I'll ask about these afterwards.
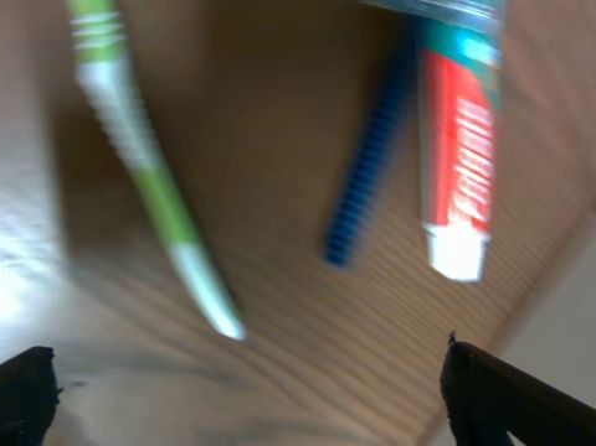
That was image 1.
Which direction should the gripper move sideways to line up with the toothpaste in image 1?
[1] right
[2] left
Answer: 1
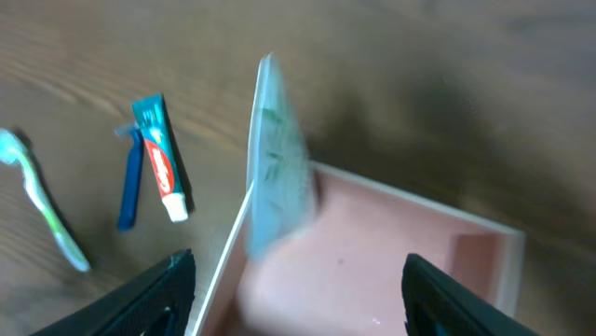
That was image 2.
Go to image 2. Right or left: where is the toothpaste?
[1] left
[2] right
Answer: 1
